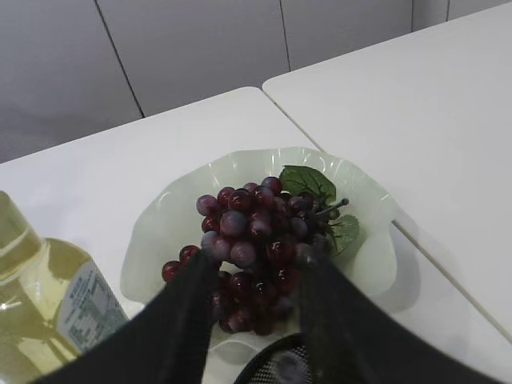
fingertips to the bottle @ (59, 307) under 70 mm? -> no
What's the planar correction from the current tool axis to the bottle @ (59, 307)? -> left 95 mm and down 66 mm
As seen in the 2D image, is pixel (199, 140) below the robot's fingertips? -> no
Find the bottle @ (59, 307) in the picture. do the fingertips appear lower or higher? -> higher
